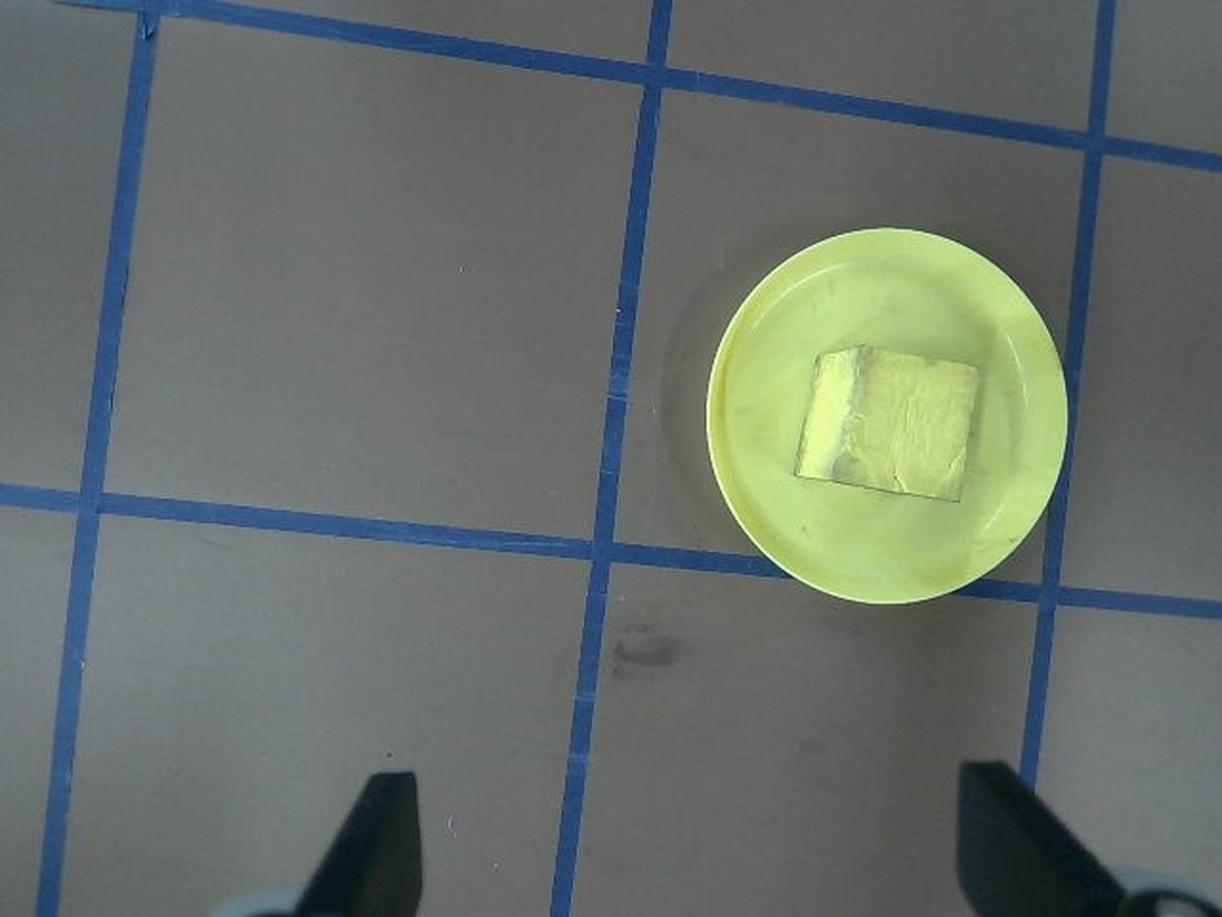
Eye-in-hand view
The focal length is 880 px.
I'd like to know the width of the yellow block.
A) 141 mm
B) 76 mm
B) 76 mm
